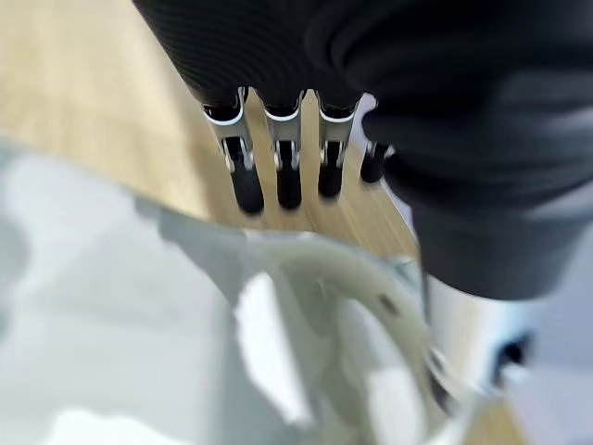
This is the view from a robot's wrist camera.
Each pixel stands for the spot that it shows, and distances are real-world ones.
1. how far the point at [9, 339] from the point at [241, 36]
210 mm.
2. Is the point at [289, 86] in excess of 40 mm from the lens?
Yep.
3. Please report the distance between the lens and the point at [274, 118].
142 mm.
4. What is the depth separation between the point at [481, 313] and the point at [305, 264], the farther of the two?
116 mm.
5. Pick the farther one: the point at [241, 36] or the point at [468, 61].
The point at [241, 36].
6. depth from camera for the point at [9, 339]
165 mm.
